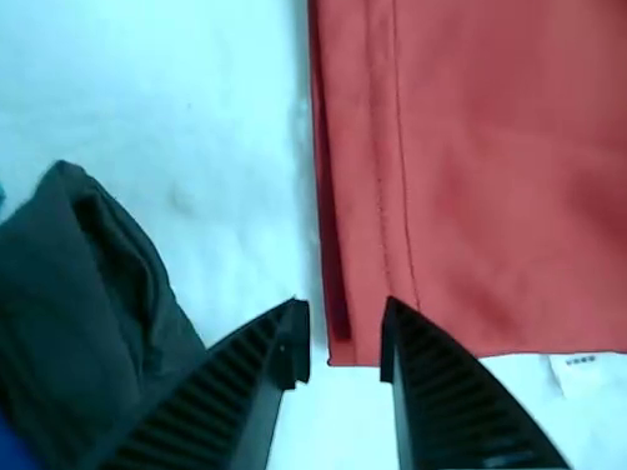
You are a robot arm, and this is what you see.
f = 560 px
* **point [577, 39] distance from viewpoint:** 6 inches
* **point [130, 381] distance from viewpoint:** 6 inches
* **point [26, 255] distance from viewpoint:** 6 inches
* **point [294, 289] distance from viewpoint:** 7 inches
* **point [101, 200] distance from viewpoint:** 6 inches
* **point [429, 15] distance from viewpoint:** 6 inches
